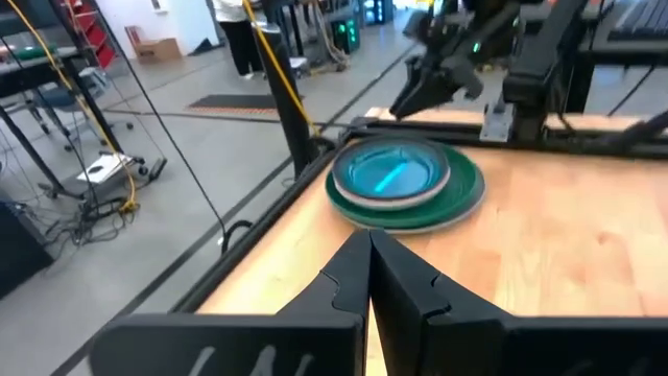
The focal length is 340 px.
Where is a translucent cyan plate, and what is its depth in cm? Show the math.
Pixel: (390, 171)
Edge pixels: (333, 173), (449, 173)
Span in the image = 449 - 333 = 116 px
Real span ≈ 19.3 cm
Distance from the camera = focal length * real span / span in the image = 340 * 19.3 / 116 = 56.6 cm
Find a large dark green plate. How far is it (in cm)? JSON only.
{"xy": [453, 204], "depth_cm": 51.2}
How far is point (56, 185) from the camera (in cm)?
267.0
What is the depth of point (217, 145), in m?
3.260
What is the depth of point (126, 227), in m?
2.341
